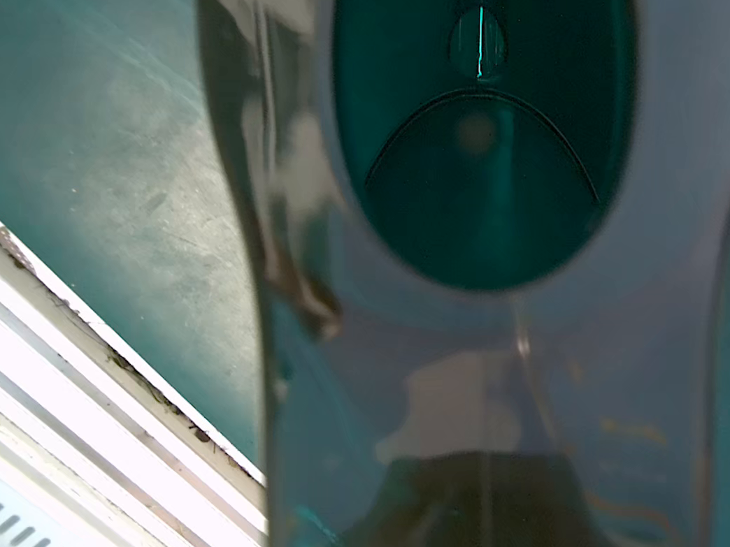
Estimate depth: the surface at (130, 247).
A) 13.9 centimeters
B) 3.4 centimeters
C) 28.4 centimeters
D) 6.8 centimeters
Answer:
C
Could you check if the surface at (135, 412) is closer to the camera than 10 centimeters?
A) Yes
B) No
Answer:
B
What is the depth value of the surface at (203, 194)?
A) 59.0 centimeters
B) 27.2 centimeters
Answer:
B
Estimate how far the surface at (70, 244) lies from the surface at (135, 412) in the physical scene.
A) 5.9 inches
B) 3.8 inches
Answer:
B
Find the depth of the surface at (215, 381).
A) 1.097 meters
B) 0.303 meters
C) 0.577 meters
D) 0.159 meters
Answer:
B
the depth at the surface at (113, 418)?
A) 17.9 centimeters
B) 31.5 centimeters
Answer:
B
